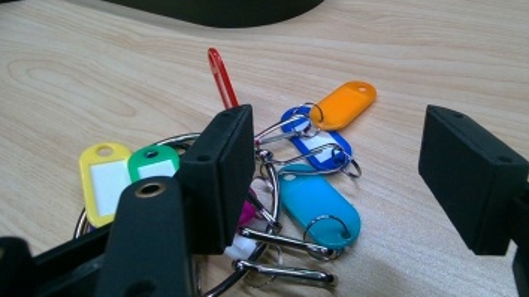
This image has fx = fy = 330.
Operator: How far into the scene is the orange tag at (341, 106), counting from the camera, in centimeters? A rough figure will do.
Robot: approx. 18 cm
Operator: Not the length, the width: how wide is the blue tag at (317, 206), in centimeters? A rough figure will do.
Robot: approx. 2 cm
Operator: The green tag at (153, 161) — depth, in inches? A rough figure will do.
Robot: approx. 6 in
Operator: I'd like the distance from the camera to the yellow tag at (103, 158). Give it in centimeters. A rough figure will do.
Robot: approx. 15 cm
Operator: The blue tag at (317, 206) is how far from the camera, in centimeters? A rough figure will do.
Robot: approx. 13 cm
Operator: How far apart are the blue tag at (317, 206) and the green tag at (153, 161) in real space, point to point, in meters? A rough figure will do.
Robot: approx. 0.08 m
